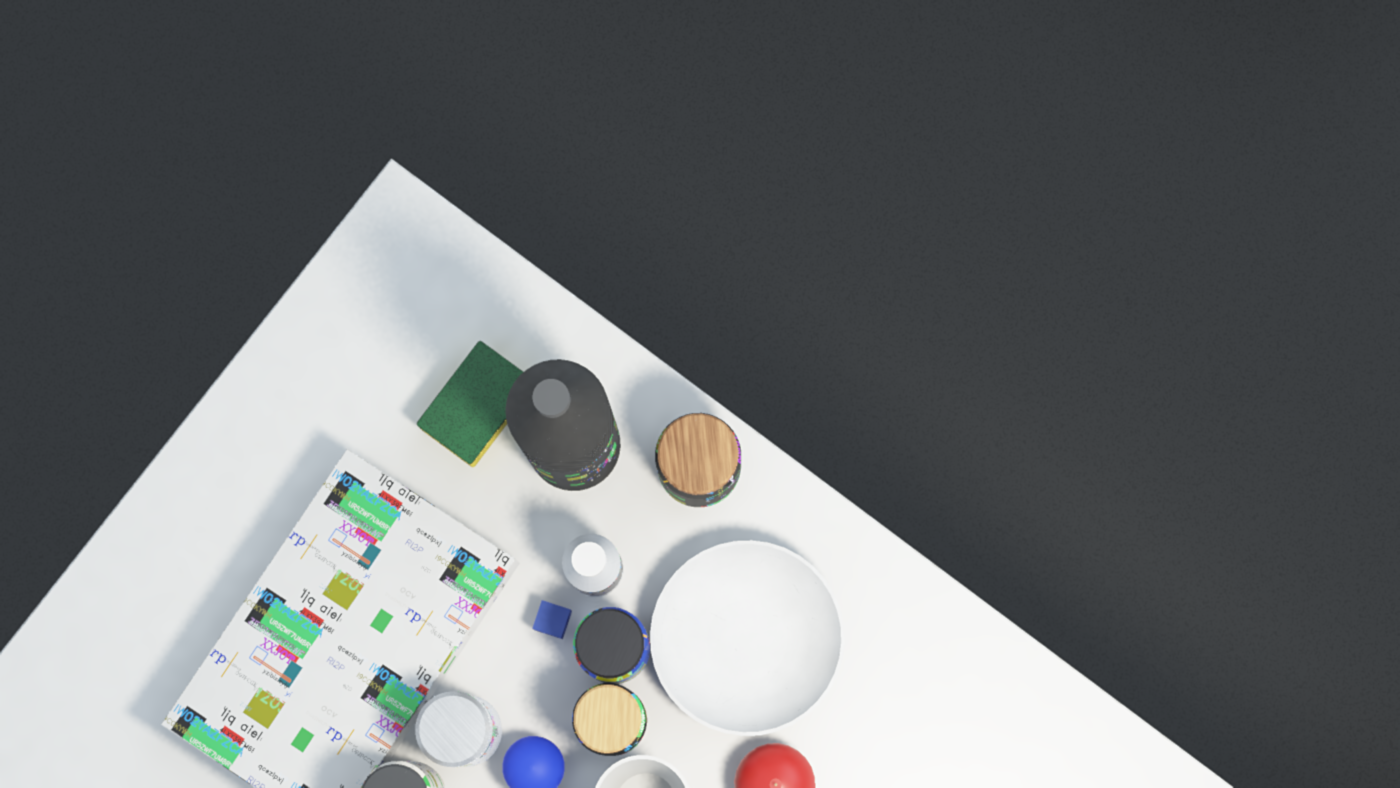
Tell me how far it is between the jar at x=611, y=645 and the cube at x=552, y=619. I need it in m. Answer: It comes to 0.10 meters.
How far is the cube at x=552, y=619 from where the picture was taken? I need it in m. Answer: Approximately 2.30 meters.
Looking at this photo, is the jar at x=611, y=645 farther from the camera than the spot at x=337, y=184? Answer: No.
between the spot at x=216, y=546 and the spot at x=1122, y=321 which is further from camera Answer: I think the spot at x=1122, y=321.
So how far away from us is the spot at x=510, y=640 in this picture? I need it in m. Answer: Roughly 2.32 meters.
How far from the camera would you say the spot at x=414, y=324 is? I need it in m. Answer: 2.37 meters from the camera.
